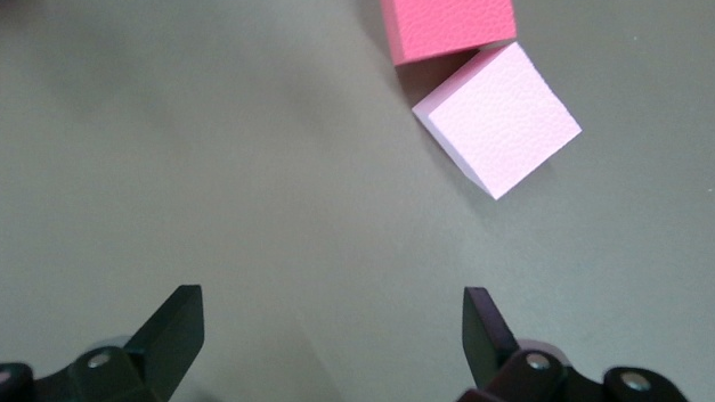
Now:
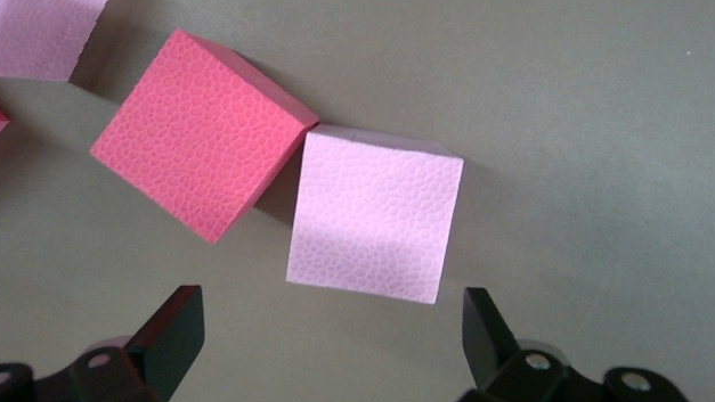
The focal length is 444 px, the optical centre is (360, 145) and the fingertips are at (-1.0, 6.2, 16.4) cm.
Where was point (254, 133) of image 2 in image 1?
[487, 17]
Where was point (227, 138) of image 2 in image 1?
[470, 5]
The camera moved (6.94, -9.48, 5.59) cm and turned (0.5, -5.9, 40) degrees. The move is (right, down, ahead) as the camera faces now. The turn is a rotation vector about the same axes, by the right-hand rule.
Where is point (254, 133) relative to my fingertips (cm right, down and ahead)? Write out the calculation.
Same point in image 1: (487, 17)
Lens distortion: small
With the camera's turn undone = (487, 17) rotated by (-0.5, 5.9, -40) degrees = (419, -50)
Parallax in y = -50 - 133 = -183 px
Pixels from centre = -50 - 145 = -195 px
Depth = (focal length * move down - pixels from centre * move ahead) / parallax = (444 * (-9.48) - (-195) * 5.59) / (-183) = (-4209.12 - (-1090.05)) / (-183) = -3119.07 / (-183) = 17.0 cm
Right of the camera = (x - centre x) * depth / focal length = (254 - 360) * 17.0 / 444 = -4.1 cm
Down from the camera = (y - centre y) * depth / focal length = (133 - 145) * 17.0 / 444 = -0.5 cm
Offset = (right, down, depth) - fingertips = (-4.1, -0.5, 17.0) - (-1.0, 6.2, 16.4) = (-3.1, -6.7, 0.6) cm
Between the fingers? no
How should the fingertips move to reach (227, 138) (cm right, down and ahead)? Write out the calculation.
Same point in image 1: (470, 5)
Lens distortion: small
With the camera's turn undone = (470, 5) rotated by (-0.5, 5.9, -40) degrees = (398, -47)
Parallax in y = -47 - 138 = -185 px
Pixels from centre = -47 - 145 = -192 px
Depth = (focal length * move down - pixels from centre * move ahead) / parallax = (444 * (-9.48) - (-192) * 5.59) / (-185) = (-4209.12 - (-1073.28)) / (-185) = -3135.84 / (-185) = 17.0 cm
Right of the camera = (x - centre x) * depth / focal length = (227 - 360) * 17.0 / 444 = -5.1 cm
Down from the camera = (y - centre y) * depth / focal length = (138 - 145) * 17.0 / 444 = -0.3 cm
Offset = (right, down, depth) - fingertips = (-5.1, -0.3, 17.0) - (-1.0, 6.2, 16.4) = (-4.1, -6.5, 0.6) cm
Between the fingers? no
